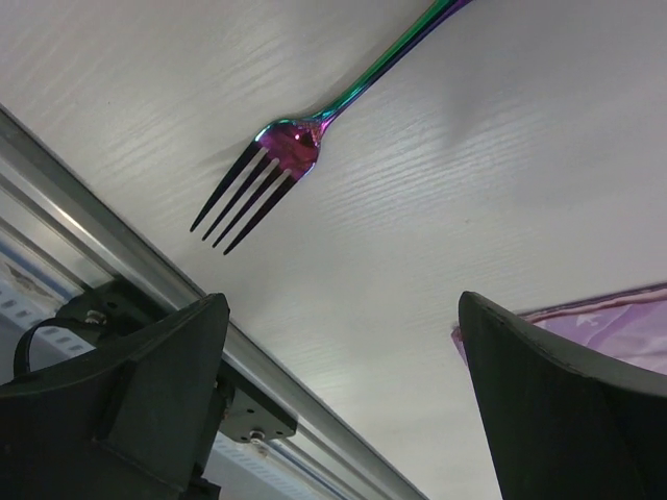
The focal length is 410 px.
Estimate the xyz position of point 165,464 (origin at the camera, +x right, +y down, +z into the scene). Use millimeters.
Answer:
(-43, 52, 99)

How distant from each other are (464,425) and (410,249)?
7.27 inches

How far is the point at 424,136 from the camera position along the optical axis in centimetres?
16.4

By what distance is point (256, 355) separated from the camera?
0.286 metres

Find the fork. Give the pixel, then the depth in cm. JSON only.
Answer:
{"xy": [287, 146], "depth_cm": 17.2}

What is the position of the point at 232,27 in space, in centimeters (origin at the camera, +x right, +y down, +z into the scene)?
(-3.8, -8.0, 14.5)

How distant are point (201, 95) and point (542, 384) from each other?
6.12 inches

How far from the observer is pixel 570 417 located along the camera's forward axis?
7.6 centimetres

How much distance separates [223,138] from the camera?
0.175 meters

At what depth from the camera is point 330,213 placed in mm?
195

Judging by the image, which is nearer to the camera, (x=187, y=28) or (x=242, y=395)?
(x=187, y=28)

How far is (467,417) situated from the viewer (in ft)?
0.995

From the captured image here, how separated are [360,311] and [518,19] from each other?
6.38 inches

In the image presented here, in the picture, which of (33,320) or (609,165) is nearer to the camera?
(609,165)

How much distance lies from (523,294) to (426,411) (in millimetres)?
140

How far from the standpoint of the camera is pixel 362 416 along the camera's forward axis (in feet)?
1.065

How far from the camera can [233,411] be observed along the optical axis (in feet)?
1.089

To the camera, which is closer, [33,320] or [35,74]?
[35,74]
